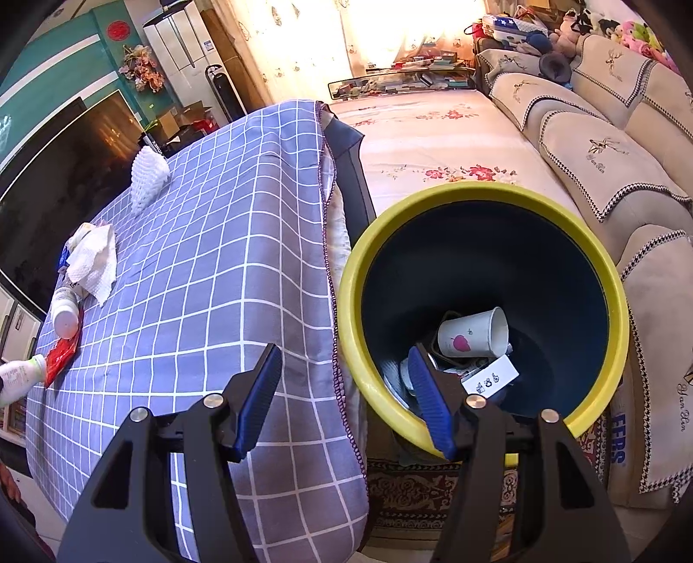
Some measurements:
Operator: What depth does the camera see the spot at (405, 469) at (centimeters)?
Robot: About 61cm from the camera.
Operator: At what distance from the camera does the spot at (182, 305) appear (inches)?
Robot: 6in.
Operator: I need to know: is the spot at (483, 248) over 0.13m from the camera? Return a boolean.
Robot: true
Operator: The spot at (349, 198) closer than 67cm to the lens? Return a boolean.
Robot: true
